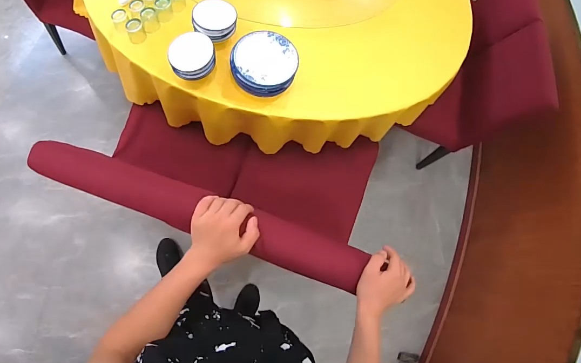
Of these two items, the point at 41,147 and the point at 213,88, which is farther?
the point at 213,88

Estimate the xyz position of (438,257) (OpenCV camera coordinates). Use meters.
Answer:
(0.811, 0.409, 1.655)

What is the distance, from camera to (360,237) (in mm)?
1629

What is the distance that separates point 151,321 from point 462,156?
5.973 ft

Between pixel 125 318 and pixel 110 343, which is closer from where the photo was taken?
pixel 110 343

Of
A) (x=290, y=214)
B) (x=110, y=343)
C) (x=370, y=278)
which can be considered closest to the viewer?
(x=110, y=343)

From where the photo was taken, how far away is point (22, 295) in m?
1.178

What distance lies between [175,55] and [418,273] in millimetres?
1528

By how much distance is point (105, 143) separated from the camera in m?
1.373

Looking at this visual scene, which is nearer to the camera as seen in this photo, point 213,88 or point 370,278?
point 370,278

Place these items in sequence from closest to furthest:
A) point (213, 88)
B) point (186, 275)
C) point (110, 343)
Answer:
point (110, 343), point (186, 275), point (213, 88)

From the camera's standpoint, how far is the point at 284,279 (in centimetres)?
147.0

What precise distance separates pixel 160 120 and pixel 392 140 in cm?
117.4

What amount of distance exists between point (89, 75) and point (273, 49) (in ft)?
4.116

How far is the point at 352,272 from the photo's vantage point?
58.2cm

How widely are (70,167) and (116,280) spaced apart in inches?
38.41

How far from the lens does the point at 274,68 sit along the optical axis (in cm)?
77.6

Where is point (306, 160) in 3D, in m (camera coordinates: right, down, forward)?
(0.049, -0.065, 1.034)

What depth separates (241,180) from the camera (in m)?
1.041

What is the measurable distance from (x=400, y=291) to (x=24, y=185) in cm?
175.6

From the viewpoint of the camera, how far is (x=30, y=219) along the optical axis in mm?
1275

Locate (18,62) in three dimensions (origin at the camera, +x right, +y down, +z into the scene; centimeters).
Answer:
(-161.7, -72.8, 142.1)

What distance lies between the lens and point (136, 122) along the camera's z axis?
1.036 metres
